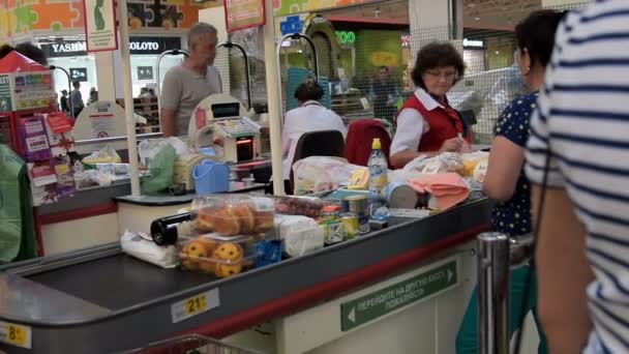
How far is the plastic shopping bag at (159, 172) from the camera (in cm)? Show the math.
Edge pixels: (163, 144), (156, 194)
Actual size ≈ 29.0 cm
Size in pixels = √((163 - 156)² + (194 - 144)²) = 50 px
Focal length ≈ 680 px
Depth = focal length · actual size / size in pixels = 680 · 29.0 / 50 = 394.4 cm
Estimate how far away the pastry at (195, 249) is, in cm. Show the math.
Edge pixels: (182, 249), (208, 249)
Actual size ≈ 8.1 cm
Size in pixels = 208 - 182 = 26 px
Depth = focal length · actual size / size in pixels = 680 · 8.1 / 26 = 211.8 cm
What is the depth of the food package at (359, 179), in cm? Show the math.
Edge pixels: (347, 180), (369, 180)
Actual size ≈ 9.3 cm
Size in pixels = 369 - 347 = 22 px
Depth = focal length · actual size / size in pixels = 680 · 9.3 / 22 = 287.5 cm
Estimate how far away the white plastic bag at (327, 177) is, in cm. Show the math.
Edge pixels: (292, 173), (363, 166)
Actual size ≈ 34.6 cm
Size in pixels = √((363 - 292)² + (173 - 166)²) = 71 px
Depth = focal length · actual size / size in pixels = 680 · 34.6 / 71 = 331.4 cm
